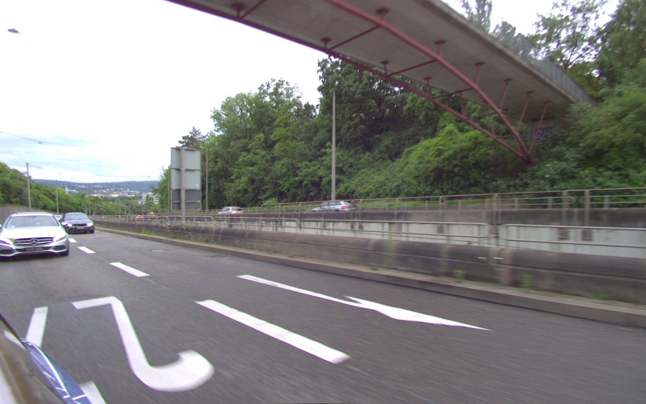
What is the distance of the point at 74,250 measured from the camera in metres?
13.3

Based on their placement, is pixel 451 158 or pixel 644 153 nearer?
pixel 644 153

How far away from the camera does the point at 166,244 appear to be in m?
15.2

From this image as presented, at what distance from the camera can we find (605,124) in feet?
62.8

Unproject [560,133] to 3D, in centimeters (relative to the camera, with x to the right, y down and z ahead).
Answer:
(1557, -419, 2159)

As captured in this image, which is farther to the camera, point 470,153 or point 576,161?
point 470,153

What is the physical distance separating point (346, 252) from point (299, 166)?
32.1 meters

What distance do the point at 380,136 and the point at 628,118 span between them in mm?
26075

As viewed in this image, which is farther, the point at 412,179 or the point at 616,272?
the point at 412,179

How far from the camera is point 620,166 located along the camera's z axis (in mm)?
18578

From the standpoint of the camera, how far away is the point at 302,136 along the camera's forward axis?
1773 inches

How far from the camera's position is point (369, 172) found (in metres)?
34.6

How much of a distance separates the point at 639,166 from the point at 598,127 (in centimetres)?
303

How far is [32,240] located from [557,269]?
568 inches

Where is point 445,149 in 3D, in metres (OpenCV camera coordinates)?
(9.75, -3.80, 25.72)

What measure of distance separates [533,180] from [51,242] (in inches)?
1033

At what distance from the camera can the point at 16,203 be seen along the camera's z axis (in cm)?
6308

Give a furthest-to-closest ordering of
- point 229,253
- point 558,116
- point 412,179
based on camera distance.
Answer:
point 412,179 → point 558,116 → point 229,253

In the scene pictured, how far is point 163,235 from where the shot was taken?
56.2 feet

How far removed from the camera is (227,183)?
55.4m

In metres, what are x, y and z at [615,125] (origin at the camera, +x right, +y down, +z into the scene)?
(16.36, -4.03, 18.46)

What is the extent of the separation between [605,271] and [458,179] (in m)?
20.5

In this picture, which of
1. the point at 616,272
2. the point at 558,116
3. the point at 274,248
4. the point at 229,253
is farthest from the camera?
the point at 558,116
